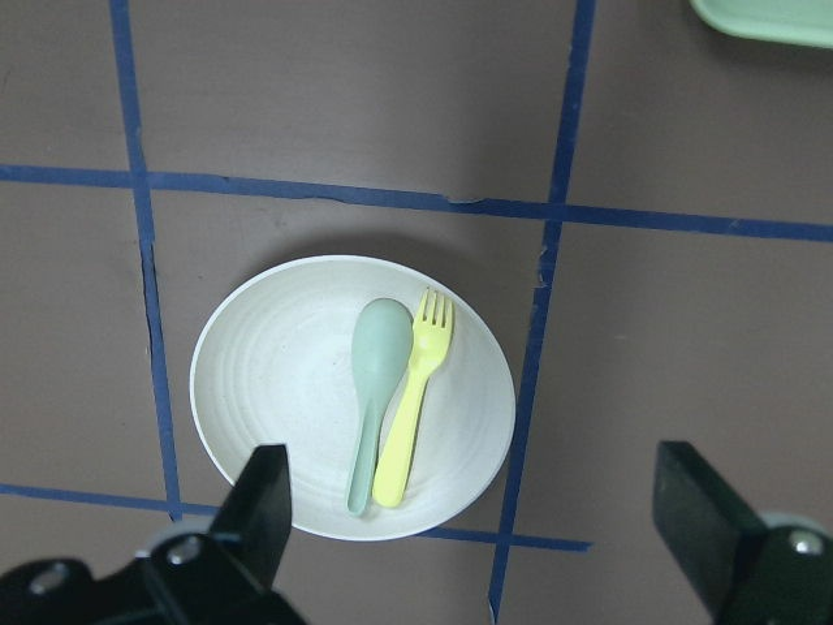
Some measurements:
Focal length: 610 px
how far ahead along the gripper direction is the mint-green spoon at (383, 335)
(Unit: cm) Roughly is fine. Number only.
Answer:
20
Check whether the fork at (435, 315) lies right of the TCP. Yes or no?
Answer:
no
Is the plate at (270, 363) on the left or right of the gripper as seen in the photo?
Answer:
left
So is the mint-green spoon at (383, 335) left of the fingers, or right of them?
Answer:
left
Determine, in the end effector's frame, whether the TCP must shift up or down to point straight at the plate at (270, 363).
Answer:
down
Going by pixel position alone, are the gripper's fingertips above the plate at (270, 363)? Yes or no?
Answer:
no
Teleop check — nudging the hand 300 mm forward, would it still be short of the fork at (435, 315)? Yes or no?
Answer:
no
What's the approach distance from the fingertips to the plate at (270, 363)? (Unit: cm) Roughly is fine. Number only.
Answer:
22
